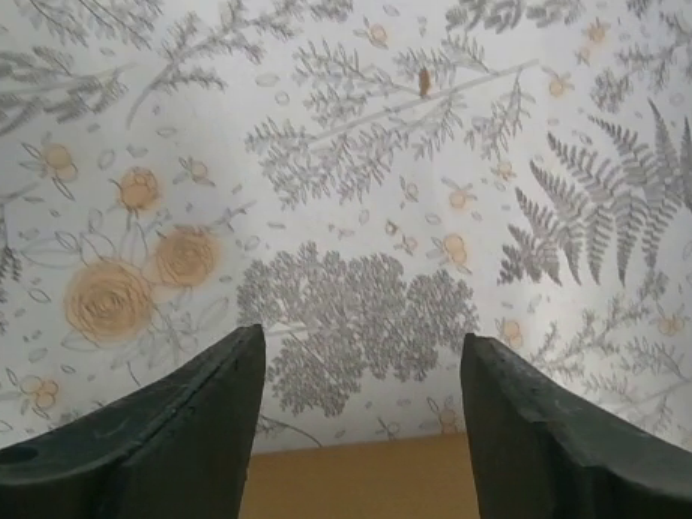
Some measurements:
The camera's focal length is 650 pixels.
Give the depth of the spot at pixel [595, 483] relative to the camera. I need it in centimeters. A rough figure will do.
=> 6 cm.
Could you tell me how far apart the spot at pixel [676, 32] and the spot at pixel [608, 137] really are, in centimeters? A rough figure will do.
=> 8 cm.
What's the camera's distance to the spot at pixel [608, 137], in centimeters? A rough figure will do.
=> 37 cm.
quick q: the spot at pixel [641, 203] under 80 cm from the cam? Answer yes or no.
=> Yes.
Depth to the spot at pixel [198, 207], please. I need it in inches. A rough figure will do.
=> 13 in.
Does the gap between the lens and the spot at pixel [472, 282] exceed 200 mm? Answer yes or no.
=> Yes.
